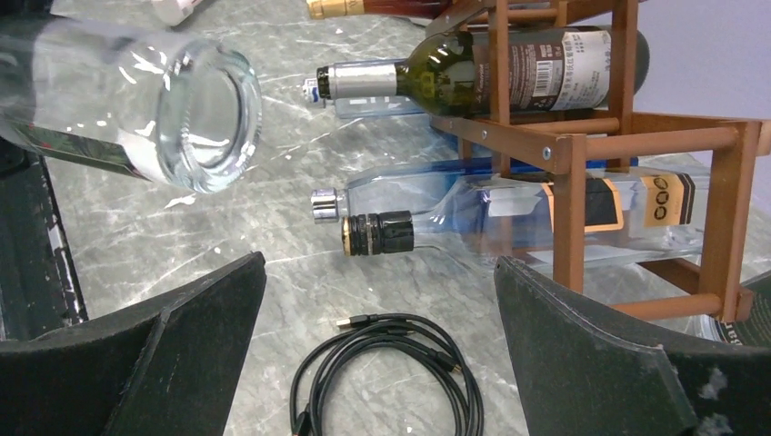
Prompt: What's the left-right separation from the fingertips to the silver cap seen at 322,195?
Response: 6.0 cm to the left

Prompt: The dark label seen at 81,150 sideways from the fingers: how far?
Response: 17.4 cm to the left

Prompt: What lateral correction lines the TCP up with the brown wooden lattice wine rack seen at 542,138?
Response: 9.2 cm to the right

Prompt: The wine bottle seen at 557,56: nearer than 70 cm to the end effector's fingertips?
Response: Yes

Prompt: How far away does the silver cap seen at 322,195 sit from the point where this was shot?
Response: 36.4 cm

